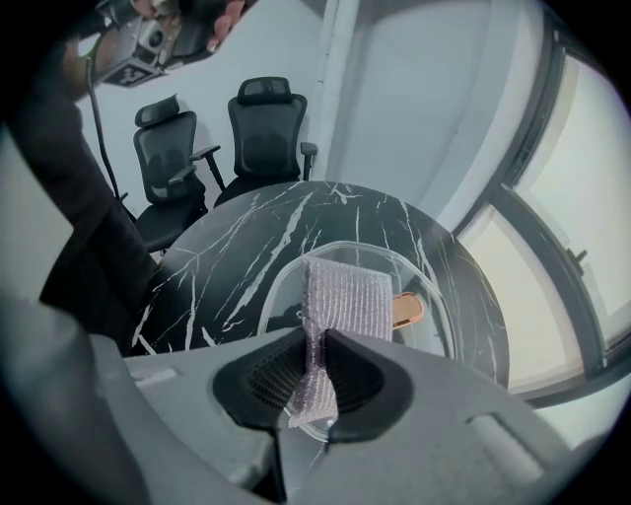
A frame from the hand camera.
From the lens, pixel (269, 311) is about 7.7 inches away.
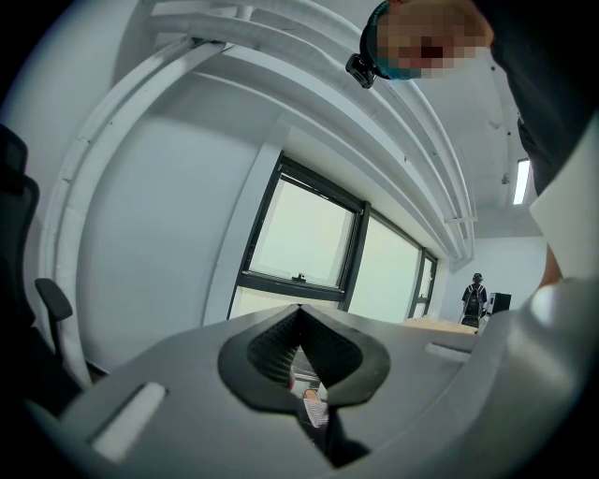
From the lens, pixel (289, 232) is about 41.1 inches away.
